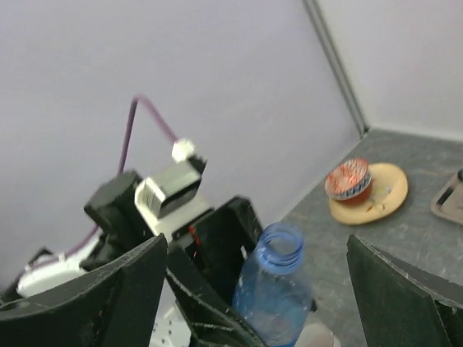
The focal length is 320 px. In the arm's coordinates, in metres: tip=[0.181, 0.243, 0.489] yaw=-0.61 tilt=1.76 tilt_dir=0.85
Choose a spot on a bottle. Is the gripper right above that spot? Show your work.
Bottle: pixel (273, 293)
Where the gripper would land: below the image
Gap right in the image ≈ -0.037 m
Gap up in the image ≈ 0.040 m
Image right, in the arm's axes = (cos(yaw), sin(yaw)) = (cos(-0.61), sin(-0.61)) = (0.820, -0.573)
Image up, in the arm's axes = (-sin(yaw), cos(yaw)) = (0.573, 0.820)
Move = gap right * image right + gap up * image up = -0.037 * (0.820, -0.573) + 0.040 * (0.573, 0.820) = (-0.007, 0.054) m
Goal = tip + move = (0.181, 0.243) + (-0.007, 0.054) = (0.174, 0.297) m
Distance to move = sqrt((-0.007)^2 + 0.054^2) = 0.054 m
Lined up (within 0.02 m)? 0.054 >= 0.02, so no
